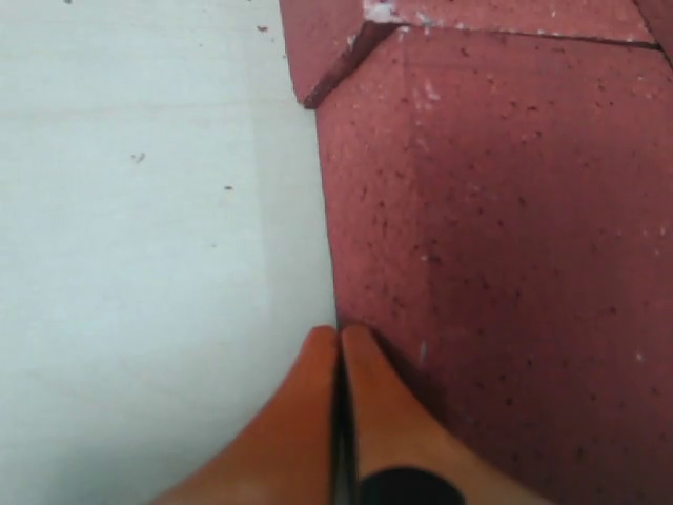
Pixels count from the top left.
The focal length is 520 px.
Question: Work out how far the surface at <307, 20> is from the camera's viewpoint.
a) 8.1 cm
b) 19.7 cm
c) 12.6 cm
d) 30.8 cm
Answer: c)

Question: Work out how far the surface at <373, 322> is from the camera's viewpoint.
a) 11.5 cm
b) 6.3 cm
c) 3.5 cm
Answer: a)

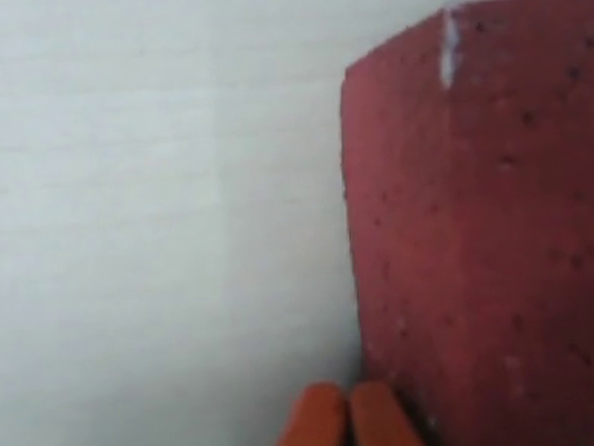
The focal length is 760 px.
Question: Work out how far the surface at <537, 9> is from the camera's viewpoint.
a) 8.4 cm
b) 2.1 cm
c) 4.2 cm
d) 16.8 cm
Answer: a)

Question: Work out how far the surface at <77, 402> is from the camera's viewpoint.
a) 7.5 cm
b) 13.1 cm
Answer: b)

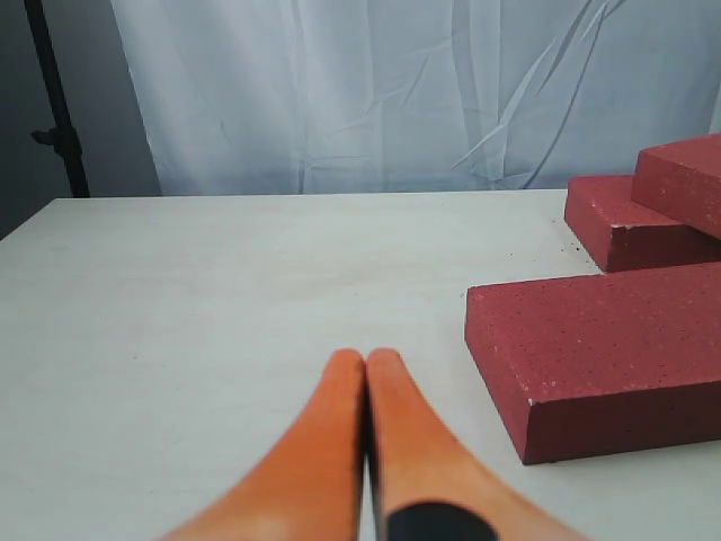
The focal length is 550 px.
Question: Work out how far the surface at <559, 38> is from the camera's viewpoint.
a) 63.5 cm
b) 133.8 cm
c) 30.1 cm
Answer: a)

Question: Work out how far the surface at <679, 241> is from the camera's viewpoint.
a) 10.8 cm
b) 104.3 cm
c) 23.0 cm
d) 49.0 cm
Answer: d)

